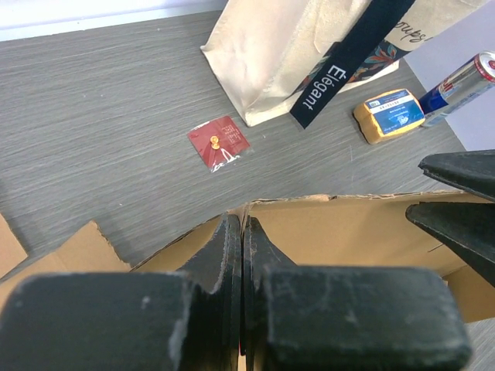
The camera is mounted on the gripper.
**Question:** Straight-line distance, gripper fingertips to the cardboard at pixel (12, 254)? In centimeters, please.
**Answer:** 27.5 centimeters in a straight line.

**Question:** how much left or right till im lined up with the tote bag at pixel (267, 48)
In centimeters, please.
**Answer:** Looks like 2.9 centimeters to the right.

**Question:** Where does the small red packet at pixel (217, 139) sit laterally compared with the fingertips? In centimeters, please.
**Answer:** Around 3.7 centimeters to the left.

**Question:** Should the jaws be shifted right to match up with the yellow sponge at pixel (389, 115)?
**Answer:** yes

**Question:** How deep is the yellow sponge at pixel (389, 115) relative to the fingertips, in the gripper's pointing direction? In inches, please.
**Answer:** Approximately 12.3 inches.

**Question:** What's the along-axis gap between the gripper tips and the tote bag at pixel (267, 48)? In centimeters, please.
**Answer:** That'd be 29.1 centimeters.

